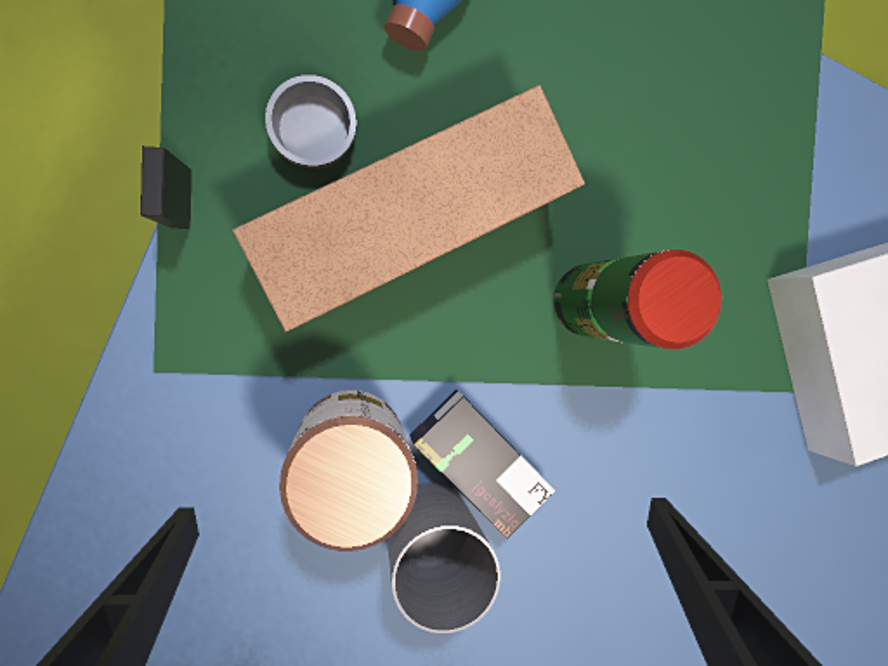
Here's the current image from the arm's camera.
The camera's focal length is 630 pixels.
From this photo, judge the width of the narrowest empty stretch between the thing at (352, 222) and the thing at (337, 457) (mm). 52
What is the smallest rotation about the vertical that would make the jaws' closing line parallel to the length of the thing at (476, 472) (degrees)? 47
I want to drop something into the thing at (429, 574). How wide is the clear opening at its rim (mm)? 60
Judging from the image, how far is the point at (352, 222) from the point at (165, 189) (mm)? 110
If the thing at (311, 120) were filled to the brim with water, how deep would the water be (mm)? 22
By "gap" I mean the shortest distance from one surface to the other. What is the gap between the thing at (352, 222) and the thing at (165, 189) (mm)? 42
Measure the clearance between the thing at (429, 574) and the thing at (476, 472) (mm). 4
